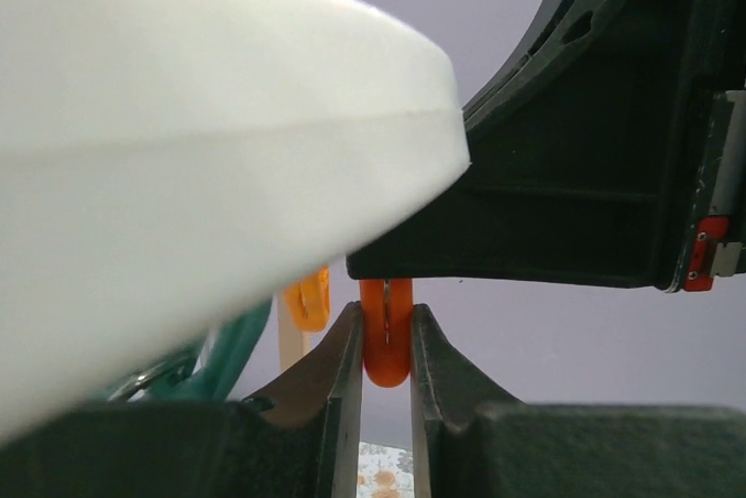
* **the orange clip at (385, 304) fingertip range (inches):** 0.5
